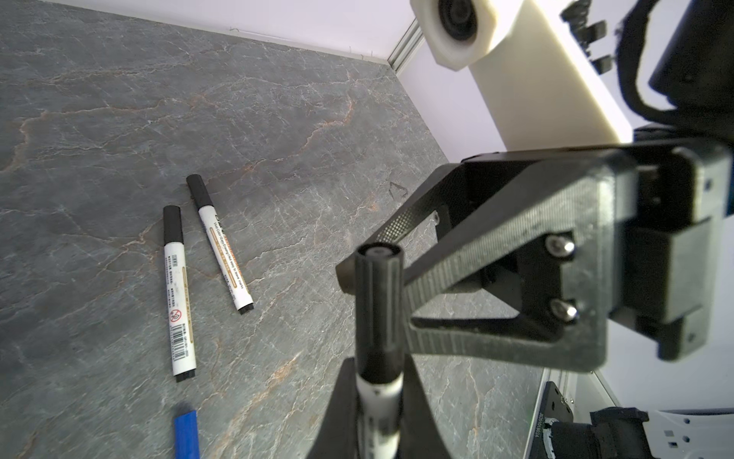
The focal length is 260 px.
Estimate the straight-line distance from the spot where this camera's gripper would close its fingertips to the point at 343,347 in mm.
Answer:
205

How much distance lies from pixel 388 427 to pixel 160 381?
21.3 centimetres

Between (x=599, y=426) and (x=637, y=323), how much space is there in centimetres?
41.3

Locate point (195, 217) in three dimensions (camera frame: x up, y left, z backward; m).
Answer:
(0.008, 0.172, -0.251)

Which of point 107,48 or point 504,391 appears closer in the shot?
point 107,48

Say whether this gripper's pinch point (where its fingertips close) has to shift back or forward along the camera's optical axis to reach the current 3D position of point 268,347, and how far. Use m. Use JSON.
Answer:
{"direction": "forward", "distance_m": 0.147}

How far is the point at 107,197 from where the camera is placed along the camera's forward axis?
8.60 inches

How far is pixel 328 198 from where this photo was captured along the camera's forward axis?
0.356m

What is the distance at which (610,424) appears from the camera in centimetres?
34.4

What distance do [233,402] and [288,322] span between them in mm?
72

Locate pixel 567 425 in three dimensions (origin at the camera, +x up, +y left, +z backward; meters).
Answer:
(-0.286, -0.299, -0.395)

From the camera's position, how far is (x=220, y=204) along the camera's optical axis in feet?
0.883

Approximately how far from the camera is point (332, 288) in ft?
0.997

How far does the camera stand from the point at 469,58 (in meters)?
0.100

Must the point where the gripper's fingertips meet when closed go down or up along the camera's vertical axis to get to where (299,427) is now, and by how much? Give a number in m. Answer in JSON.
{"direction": "down", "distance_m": 0.116}

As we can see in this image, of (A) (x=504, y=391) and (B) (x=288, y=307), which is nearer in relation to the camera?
(B) (x=288, y=307)

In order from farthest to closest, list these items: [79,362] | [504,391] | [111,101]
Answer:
[504,391], [111,101], [79,362]

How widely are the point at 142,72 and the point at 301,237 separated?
23.5cm

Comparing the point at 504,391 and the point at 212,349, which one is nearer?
the point at 212,349

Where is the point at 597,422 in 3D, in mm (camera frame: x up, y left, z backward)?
(-258, -314, -360)

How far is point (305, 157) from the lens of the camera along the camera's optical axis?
1.188 feet

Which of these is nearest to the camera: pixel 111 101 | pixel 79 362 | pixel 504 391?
pixel 79 362

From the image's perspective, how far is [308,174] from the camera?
35.3 cm

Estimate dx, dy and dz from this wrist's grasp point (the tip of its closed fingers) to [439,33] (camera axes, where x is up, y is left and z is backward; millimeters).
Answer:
(123, -28, -10)

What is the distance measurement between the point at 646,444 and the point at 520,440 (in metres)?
0.140

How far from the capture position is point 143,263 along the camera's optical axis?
0.214 meters

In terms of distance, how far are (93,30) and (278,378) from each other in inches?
14.86
